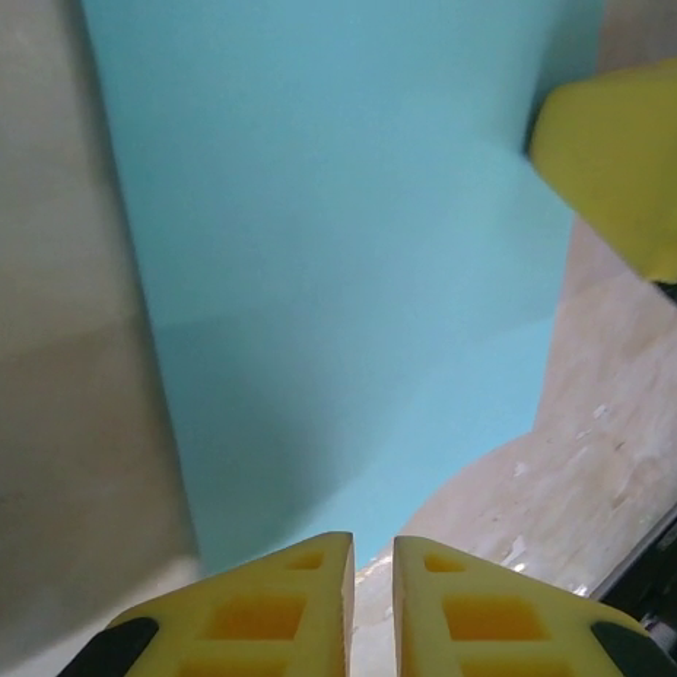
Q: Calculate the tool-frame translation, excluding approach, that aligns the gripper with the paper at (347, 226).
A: The gripper should go 0.4 cm left and 5.0 cm up.
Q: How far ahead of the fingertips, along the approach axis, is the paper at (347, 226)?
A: About 2.0 cm along the axis.
